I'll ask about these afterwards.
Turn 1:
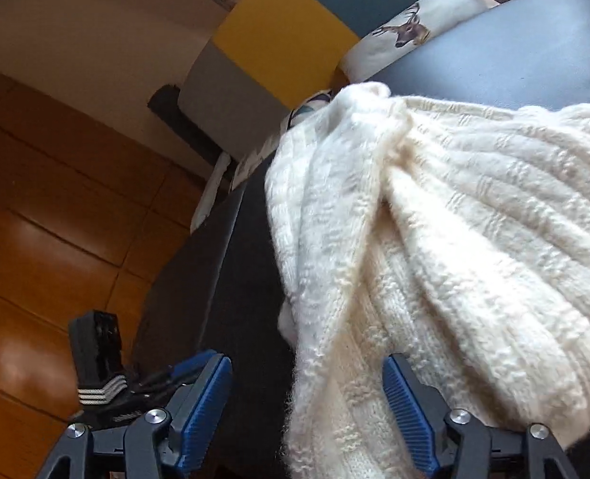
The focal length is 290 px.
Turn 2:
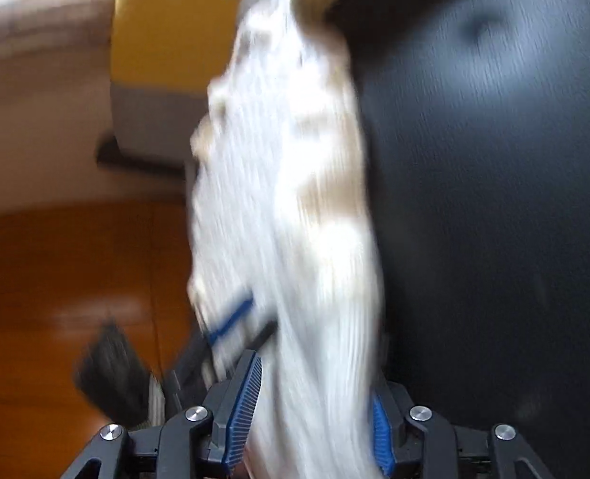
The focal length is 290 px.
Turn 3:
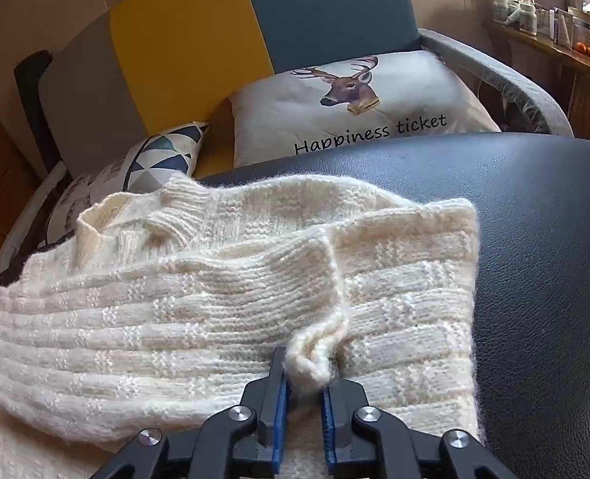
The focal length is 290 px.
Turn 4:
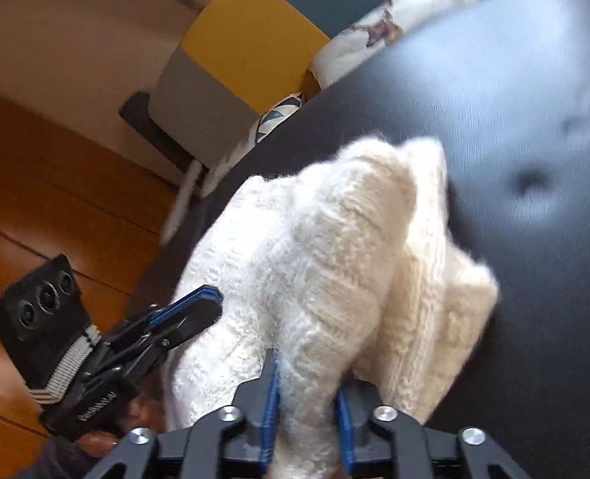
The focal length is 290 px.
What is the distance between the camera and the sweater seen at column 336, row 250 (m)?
0.091 metres

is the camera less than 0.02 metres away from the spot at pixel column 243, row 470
No

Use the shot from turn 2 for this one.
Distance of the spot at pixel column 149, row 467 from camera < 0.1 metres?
Yes

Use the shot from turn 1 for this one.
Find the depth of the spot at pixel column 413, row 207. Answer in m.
0.137 metres

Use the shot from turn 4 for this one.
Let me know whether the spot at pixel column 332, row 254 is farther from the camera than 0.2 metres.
No

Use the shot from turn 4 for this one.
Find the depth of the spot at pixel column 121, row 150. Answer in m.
1.523 metres

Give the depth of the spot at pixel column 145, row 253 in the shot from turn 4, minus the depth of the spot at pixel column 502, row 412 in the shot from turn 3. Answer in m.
1.356 metres

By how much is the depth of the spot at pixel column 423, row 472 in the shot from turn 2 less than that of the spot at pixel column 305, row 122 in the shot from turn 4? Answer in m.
0.320 metres

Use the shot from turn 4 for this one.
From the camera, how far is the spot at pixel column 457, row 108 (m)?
0.177 metres

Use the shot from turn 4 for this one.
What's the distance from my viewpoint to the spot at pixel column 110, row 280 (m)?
1.250 metres

